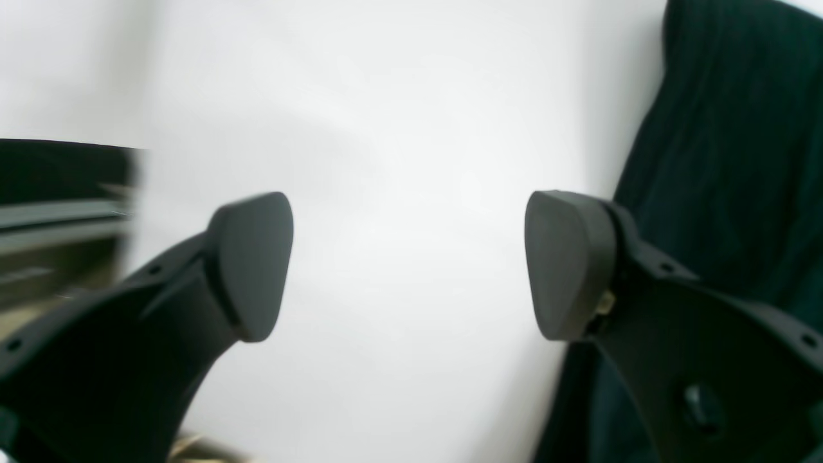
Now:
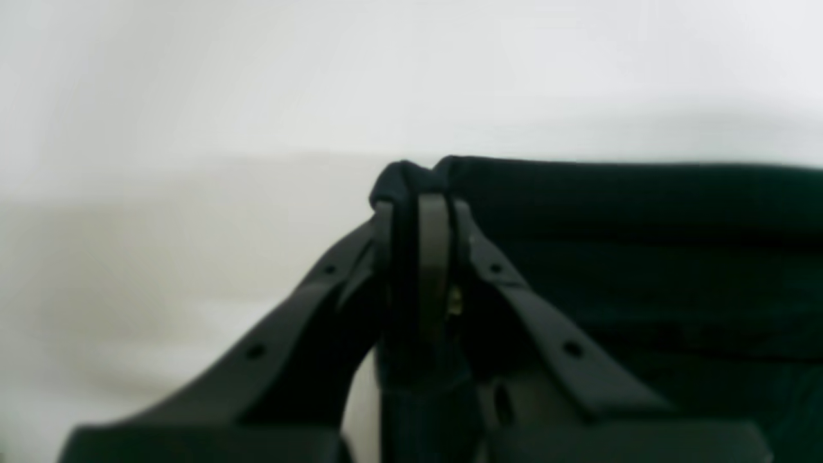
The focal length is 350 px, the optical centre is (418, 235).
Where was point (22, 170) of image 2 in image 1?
[262, 17]
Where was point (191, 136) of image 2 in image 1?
[454, 19]
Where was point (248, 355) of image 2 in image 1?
on the gripper
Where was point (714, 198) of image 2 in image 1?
out of view
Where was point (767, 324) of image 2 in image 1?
out of view
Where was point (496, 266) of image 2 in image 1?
on the gripper
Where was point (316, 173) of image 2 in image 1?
[582, 88]
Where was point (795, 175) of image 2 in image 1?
out of view
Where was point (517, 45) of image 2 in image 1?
out of view
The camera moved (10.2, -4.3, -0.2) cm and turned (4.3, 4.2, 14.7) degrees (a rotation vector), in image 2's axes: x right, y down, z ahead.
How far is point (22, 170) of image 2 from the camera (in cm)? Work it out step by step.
In image 1: (262, 17)
Lens distortion: too large to triangulate
Depth by eye ≈ 20.0 cm
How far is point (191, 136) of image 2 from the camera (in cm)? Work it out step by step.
In image 1: (454, 19)
Lens distortion: small
Corrected for the turn = (454, 19) rotated by (-4.3, -4.2, -14.7) degrees = (377, 55)
Shift in x = 377 - 191 = 186 px
Pixels from centre = 377 - 418 = -41 px
Depth = (focal length · move right - pixels from centre · move ahead) / shift = (350 · 10.2 - (-41) · (-0.2)) / 186 = (3570 - 8.2) / 186 = 3561.8 / 186 = 19.1 cm
